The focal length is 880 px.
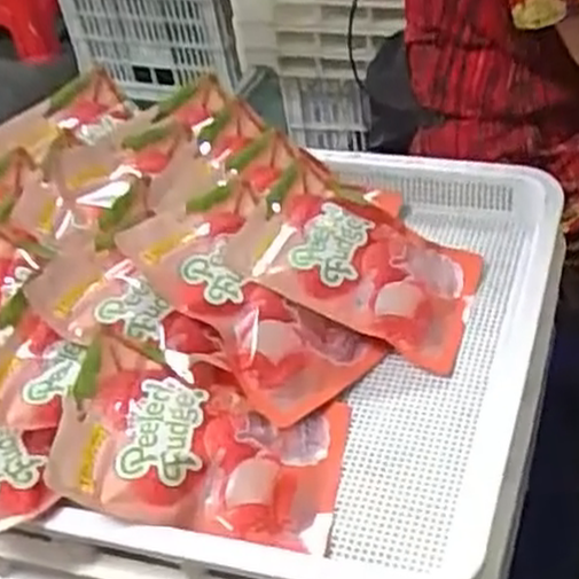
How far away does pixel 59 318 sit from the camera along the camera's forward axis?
0.730 meters

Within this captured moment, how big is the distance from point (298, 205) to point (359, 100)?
79.2 centimetres

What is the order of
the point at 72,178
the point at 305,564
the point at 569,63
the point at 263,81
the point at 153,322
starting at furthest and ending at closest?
the point at 263,81, the point at 569,63, the point at 72,178, the point at 153,322, the point at 305,564

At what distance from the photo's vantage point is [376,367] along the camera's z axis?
2.498 ft

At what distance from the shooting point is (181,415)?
676 mm

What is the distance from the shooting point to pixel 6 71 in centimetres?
242.3

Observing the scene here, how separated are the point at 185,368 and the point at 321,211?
20.6cm

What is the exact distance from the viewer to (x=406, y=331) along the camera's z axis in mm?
765

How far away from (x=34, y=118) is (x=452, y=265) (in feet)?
1.485

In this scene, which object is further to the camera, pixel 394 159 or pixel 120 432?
pixel 394 159

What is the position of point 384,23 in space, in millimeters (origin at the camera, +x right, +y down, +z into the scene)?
(146, -398, 1371)

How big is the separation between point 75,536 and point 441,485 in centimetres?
27.8

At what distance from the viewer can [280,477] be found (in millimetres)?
673

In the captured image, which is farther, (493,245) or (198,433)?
(493,245)

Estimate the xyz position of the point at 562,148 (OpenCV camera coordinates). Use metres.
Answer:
(0.311, -0.160, 1.002)

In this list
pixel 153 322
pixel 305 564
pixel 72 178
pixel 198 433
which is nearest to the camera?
pixel 305 564

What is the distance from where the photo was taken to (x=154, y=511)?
0.638 m

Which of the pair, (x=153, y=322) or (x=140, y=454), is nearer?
(x=140, y=454)

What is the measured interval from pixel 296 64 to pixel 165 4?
1.954 feet

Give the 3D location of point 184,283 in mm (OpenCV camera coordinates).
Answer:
(-88, -3, 760)

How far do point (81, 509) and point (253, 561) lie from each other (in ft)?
0.439

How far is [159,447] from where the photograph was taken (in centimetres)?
65.7

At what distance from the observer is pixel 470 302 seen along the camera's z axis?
2.636ft
